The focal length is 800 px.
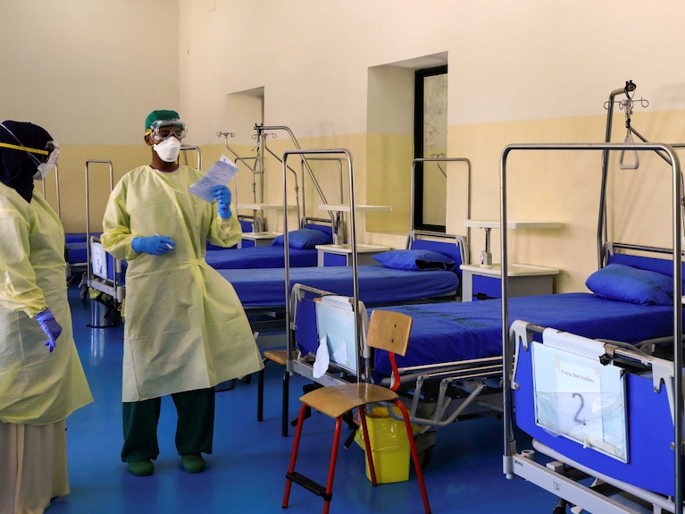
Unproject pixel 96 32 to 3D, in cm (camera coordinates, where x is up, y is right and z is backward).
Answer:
(260, -286, -932)

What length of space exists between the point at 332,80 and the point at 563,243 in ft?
9.31

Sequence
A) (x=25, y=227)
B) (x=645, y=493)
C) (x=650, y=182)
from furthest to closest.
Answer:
(x=650, y=182) > (x=25, y=227) > (x=645, y=493)

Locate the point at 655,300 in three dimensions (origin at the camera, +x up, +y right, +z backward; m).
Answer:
(-0.22, 1.59, -4.08)

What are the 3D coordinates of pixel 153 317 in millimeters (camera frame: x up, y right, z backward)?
(-254, -791, -3353)

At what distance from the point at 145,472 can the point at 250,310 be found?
1727 mm

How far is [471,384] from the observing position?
347cm

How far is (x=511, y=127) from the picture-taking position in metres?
5.28

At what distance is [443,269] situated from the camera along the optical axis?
5618 millimetres

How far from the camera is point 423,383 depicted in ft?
11.1

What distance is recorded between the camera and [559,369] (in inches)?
86.4

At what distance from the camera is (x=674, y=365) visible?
1.83 metres

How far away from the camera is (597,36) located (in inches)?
183

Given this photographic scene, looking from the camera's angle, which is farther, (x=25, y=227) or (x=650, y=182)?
(x=650, y=182)

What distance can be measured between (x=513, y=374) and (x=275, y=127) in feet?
17.4

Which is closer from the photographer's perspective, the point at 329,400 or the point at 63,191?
the point at 329,400

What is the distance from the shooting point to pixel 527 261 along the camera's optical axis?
5.28 meters

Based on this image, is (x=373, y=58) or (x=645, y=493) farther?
(x=373, y=58)

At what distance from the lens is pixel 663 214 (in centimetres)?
441

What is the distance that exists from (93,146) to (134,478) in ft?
22.3

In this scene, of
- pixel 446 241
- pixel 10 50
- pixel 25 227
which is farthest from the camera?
pixel 10 50

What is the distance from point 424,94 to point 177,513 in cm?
459

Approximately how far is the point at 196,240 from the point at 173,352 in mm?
488
